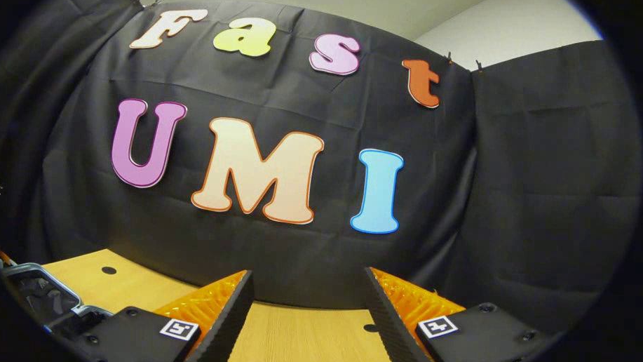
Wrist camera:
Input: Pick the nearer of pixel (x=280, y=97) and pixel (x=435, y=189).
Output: Pixel (x=280, y=97).
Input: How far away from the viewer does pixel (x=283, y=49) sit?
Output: 0.700 metres.
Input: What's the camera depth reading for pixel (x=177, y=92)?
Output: 0.572 metres.
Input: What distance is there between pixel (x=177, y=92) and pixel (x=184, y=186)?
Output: 0.356 metres.
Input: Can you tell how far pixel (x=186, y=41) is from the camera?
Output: 0.598 metres.
